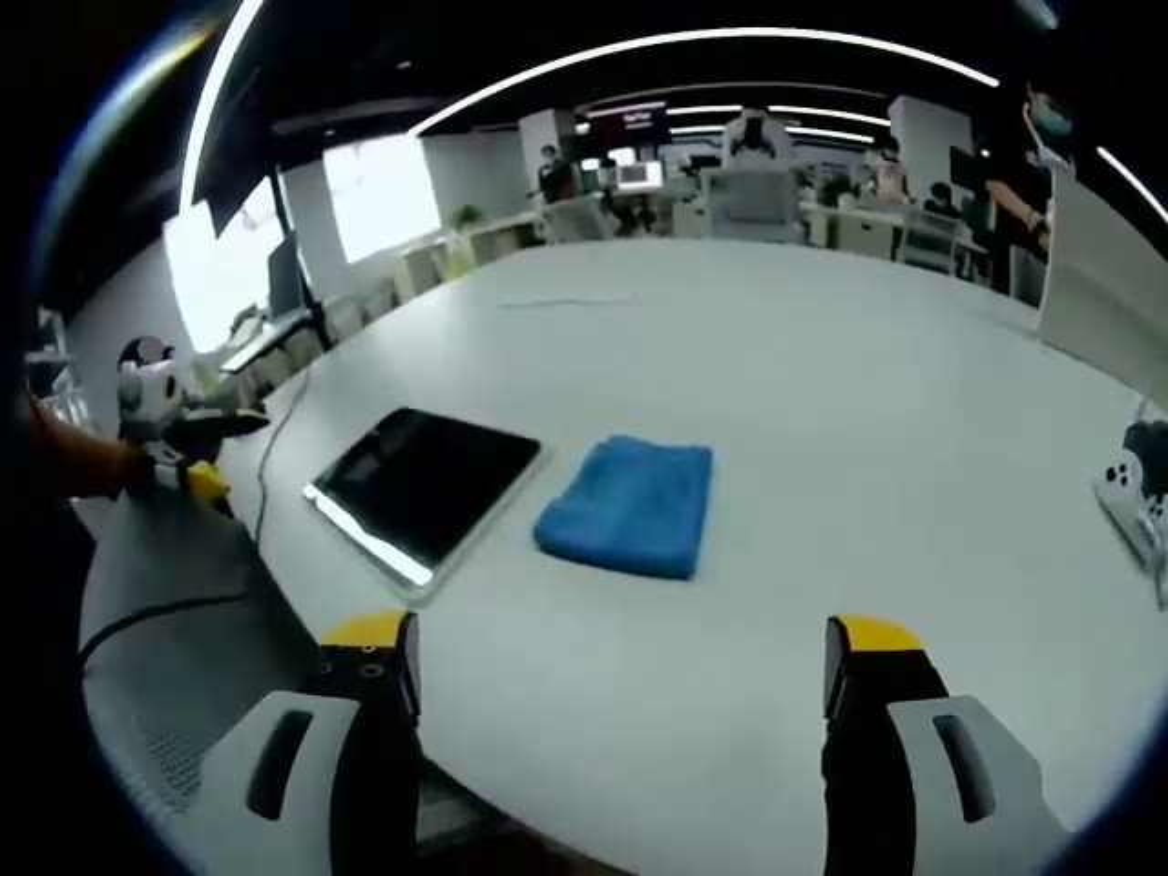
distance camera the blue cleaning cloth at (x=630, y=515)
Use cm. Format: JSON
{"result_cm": 22.5}
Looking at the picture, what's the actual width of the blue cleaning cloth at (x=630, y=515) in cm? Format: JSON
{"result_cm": 9.0}
